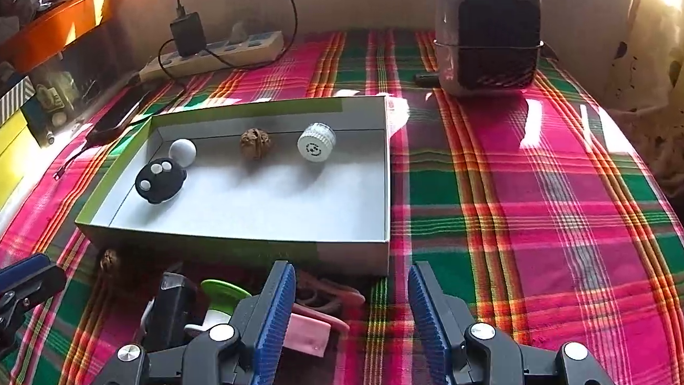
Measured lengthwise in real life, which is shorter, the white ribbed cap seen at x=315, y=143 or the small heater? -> white ribbed cap
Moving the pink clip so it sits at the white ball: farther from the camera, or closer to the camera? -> farther
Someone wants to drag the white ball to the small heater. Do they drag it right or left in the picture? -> right
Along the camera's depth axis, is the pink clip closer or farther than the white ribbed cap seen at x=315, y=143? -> closer
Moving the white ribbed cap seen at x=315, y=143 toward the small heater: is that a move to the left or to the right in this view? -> right
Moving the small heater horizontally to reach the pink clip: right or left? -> left
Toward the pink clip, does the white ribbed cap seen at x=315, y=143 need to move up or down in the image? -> down
